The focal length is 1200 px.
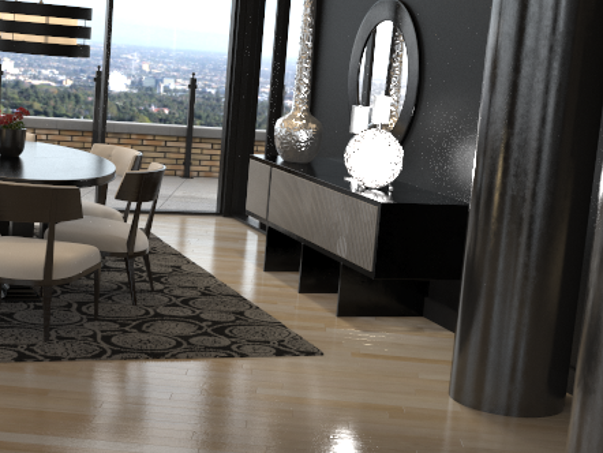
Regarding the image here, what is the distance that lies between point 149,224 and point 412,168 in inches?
66.9

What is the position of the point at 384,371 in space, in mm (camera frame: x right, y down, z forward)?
(417, 734, 6067)

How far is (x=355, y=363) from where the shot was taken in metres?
6.17

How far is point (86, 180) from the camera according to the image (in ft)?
21.4

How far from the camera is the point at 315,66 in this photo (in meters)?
9.15

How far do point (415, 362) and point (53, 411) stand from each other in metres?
2.08

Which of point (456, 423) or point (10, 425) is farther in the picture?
point (456, 423)

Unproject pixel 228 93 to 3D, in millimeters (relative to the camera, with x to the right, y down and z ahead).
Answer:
(-639, -1165, 10581)

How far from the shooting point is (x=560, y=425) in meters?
5.43

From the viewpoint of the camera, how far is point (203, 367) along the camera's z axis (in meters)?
5.86

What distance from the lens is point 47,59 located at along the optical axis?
395 inches

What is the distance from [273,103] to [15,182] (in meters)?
3.87

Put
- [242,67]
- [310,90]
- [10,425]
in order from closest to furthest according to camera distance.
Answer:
[10,425] < [310,90] < [242,67]

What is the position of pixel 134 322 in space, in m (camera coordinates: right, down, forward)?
(-0.91, 0.52, 6.55)

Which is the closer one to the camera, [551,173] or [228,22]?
[551,173]

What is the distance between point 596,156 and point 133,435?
8.60ft

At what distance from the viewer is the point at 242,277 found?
26.6 ft

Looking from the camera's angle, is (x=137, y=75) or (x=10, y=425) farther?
(x=137, y=75)

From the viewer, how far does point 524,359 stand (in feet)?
17.9

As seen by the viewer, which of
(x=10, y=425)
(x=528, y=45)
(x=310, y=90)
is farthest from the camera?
(x=310, y=90)

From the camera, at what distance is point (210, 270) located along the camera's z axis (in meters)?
8.25

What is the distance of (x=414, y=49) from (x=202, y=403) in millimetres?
3180

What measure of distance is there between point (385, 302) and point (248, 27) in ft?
13.0
